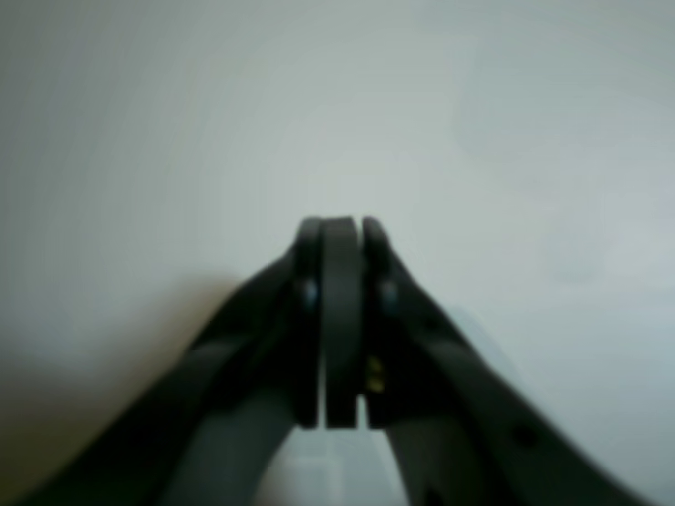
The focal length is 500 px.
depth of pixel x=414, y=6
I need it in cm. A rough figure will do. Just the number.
19

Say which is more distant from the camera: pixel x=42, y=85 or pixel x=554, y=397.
pixel x=42, y=85

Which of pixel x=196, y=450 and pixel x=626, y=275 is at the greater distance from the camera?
pixel x=626, y=275

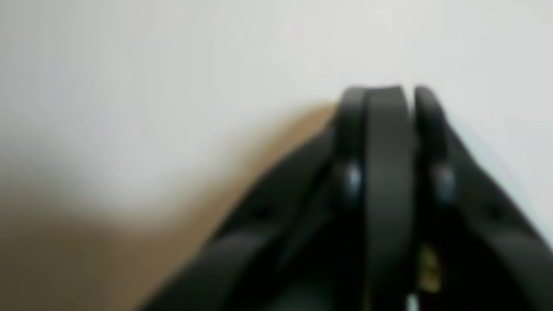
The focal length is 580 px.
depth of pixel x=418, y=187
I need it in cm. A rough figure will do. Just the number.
10

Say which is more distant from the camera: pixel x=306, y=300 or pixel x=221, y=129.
pixel x=221, y=129

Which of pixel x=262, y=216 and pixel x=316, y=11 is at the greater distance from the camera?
pixel x=316, y=11

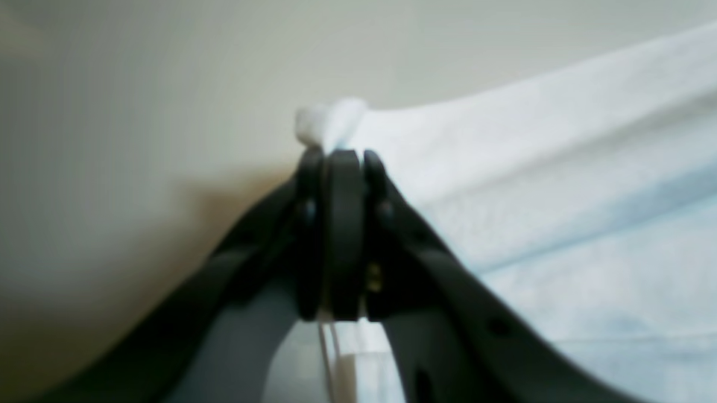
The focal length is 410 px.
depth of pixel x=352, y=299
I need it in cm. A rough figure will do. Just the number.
10

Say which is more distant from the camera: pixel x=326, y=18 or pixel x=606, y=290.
pixel x=326, y=18

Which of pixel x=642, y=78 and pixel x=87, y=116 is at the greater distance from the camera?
pixel x=87, y=116

